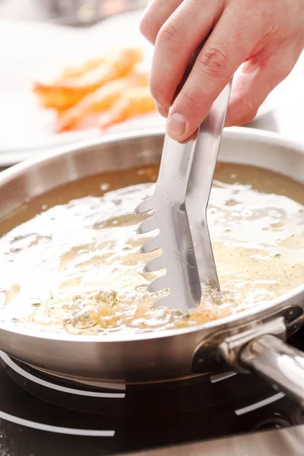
Tell me if the metal tongs would slide into a 10 centimetres opening without touching the sides.
(A) Yes
(B) No
(A) Yes
What's the camera depth reading for the metal tongs?
(A) 125.8 centimetres
(B) 60.8 centimetres
(C) 29.4 centimetres
(B) 60.8 centimetres
